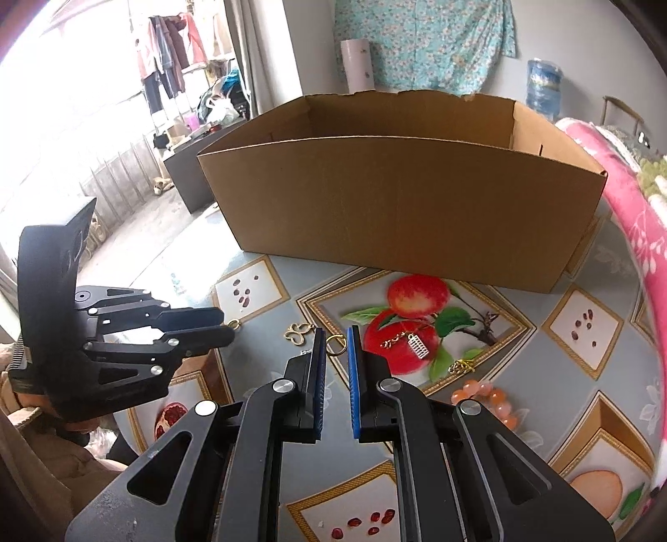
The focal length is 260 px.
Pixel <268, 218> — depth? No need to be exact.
194 mm
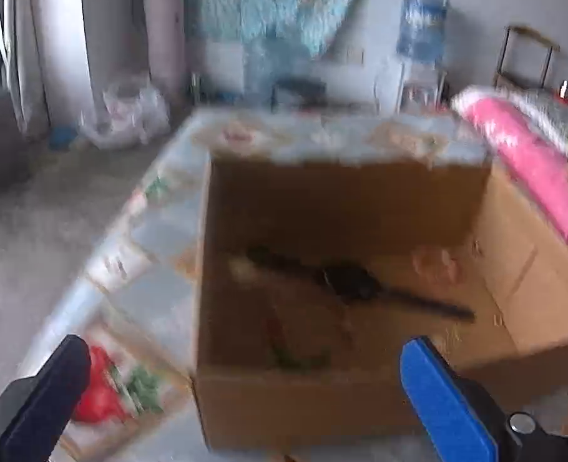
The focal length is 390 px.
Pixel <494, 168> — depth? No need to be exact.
375 mm
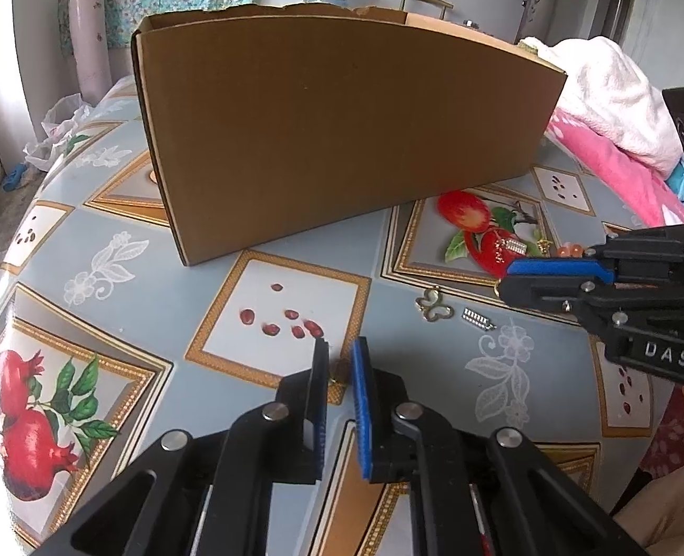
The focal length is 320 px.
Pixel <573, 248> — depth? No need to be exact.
186 mm
